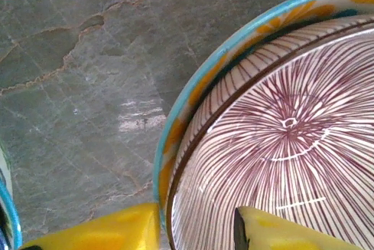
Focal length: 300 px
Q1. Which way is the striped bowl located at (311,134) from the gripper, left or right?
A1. Right.

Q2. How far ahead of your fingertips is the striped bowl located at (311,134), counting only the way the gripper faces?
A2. 4.3 centimetres.

